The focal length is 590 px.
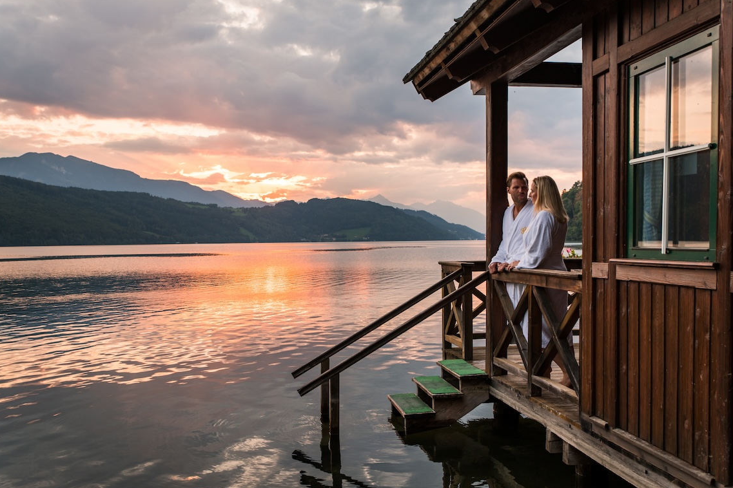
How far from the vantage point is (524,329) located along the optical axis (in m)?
6.62

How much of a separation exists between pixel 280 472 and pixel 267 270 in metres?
48.9

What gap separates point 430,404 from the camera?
22.7ft

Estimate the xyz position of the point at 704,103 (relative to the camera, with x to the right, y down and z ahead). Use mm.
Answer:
(2060, -857, 3601)

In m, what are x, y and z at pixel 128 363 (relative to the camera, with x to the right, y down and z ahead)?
(-5.59, 2.81, 13.71)

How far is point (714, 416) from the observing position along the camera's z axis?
351cm

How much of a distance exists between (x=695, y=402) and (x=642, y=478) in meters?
0.88

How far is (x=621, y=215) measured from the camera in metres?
4.40

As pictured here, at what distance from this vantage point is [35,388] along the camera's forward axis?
11341 millimetres

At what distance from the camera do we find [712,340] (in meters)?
3.51

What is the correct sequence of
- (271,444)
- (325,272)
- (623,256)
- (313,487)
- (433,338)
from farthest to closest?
(325,272) → (433,338) → (271,444) → (313,487) → (623,256)

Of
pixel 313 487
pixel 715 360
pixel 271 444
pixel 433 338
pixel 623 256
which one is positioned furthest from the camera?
pixel 433 338

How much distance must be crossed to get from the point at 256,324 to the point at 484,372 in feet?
46.6

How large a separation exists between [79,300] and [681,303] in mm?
29495

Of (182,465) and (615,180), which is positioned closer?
(615,180)

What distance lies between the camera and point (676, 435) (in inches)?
152

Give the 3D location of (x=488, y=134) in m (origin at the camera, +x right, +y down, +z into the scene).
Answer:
(1.45, -1.31, 6.99)

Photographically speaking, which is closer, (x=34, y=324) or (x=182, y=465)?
(x=182, y=465)

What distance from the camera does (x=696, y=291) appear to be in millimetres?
3630

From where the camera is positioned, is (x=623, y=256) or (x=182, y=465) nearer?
(x=623, y=256)

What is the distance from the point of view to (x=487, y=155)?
23.2ft

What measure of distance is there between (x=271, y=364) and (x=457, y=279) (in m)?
6.86

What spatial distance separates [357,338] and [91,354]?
9.25 m
